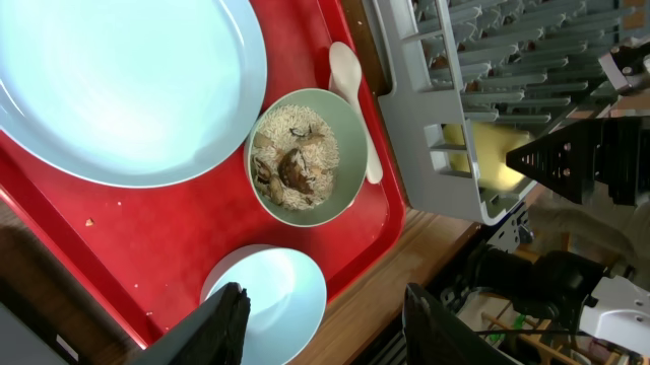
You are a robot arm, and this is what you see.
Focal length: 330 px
If the camera pans left, will the red plastic serving tray at (140, 257) drift toward the middle of the frame? yes
After a vertical flip of this frame, where would the red plastic serving tray at (140, 257) appear: left or right? left
